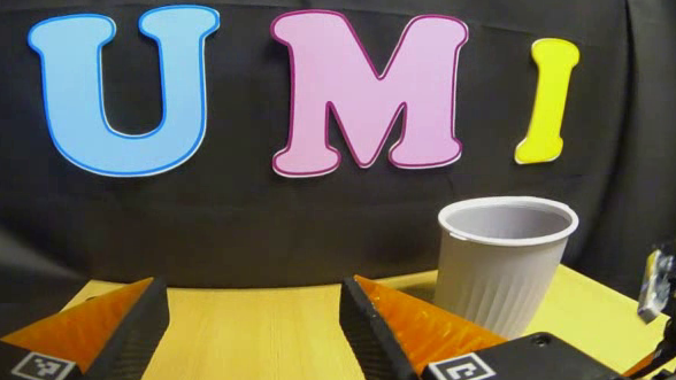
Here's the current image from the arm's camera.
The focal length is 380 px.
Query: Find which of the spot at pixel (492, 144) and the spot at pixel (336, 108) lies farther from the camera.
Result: spot at pixel (492, 144)
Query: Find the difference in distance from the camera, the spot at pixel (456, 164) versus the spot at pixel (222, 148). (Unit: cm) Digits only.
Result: 13.5
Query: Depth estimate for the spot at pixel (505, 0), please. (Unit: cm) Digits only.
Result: 59.7
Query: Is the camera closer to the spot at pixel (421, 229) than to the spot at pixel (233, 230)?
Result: No
